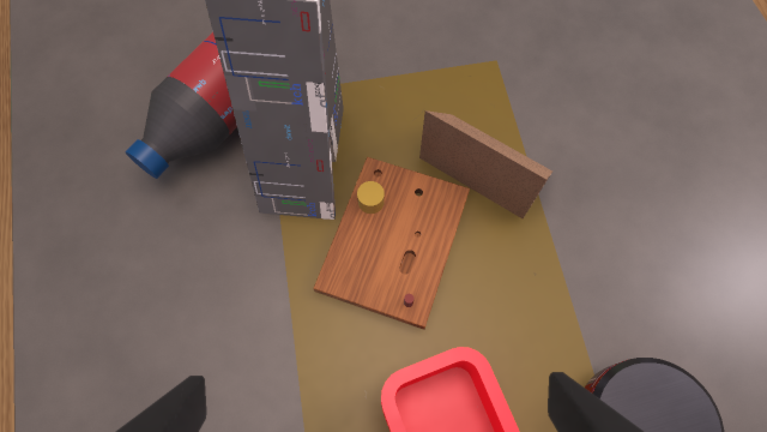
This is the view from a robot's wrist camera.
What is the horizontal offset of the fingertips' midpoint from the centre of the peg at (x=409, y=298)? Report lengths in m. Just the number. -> 0.086
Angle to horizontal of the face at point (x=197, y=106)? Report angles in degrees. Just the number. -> 33
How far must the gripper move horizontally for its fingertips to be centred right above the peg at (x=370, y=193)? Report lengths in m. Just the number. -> 0.165
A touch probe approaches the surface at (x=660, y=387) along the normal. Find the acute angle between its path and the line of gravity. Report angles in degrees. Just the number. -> 0
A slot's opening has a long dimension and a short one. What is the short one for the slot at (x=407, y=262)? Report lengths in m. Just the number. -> 0.009
